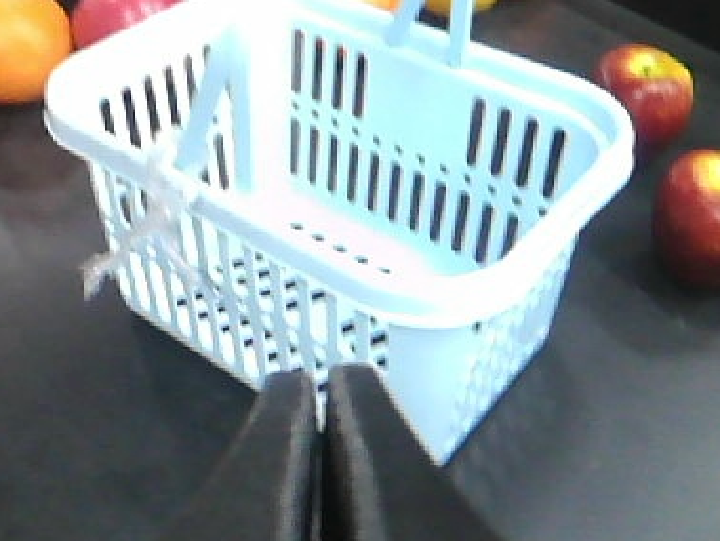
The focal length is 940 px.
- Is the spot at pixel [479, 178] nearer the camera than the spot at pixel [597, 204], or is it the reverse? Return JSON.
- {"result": "spot at pixel [597, 204]"}
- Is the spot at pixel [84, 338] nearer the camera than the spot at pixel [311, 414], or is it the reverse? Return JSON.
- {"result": "spot at pixel [311, 414]"}
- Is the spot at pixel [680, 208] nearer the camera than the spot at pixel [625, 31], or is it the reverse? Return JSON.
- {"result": "spot at pixel [680, 208]"}
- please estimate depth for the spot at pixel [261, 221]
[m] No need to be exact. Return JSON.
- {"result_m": 0.41}
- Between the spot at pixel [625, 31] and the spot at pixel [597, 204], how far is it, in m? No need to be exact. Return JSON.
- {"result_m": 0.49}
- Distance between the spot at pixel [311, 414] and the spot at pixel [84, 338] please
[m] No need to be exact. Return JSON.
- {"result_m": 0.48}
